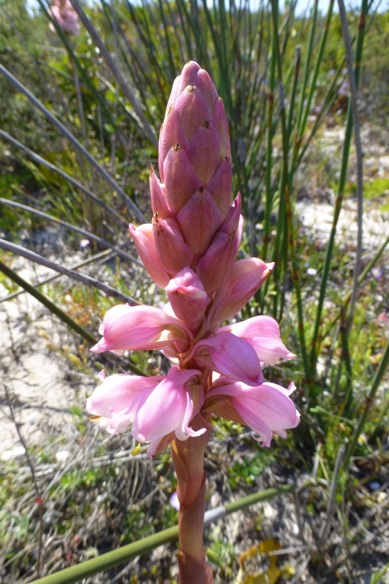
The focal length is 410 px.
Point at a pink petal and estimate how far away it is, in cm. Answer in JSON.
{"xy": [138, 329], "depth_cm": 14.6}
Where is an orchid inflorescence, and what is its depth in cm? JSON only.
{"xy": [195, 295], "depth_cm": 13.3}
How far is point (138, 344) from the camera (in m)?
0.146
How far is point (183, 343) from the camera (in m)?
0.158
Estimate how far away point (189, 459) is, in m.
0.156
